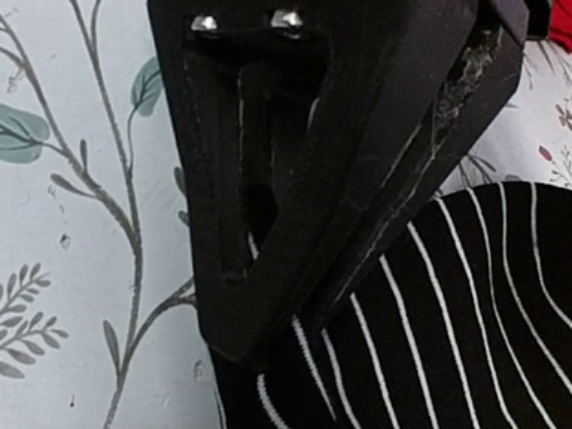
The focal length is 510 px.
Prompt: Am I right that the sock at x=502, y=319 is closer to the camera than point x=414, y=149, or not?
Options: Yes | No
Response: No

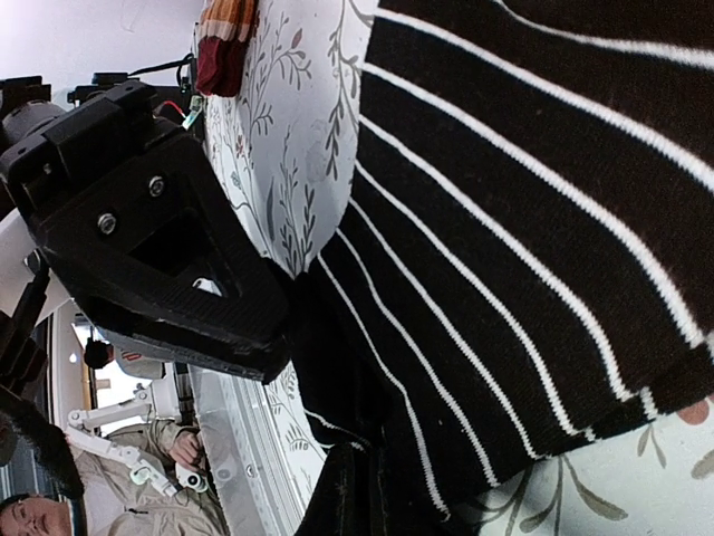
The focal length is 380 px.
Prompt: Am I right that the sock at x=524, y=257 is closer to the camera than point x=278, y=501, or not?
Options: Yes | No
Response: Yes

